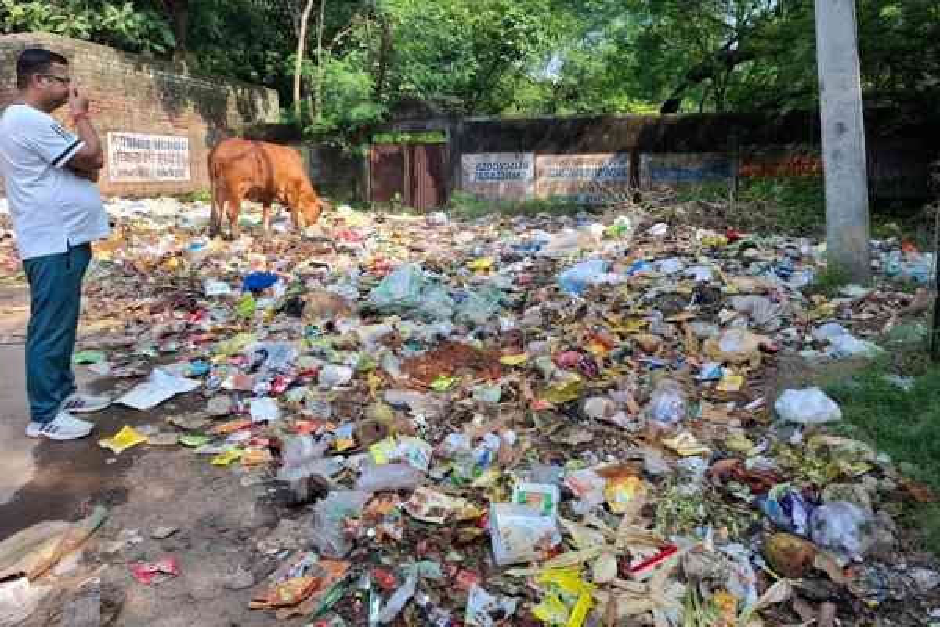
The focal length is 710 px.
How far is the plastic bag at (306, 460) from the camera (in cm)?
312.0
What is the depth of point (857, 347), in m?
4.094
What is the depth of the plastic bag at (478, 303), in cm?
514.8
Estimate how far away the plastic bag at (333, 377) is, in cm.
402.1
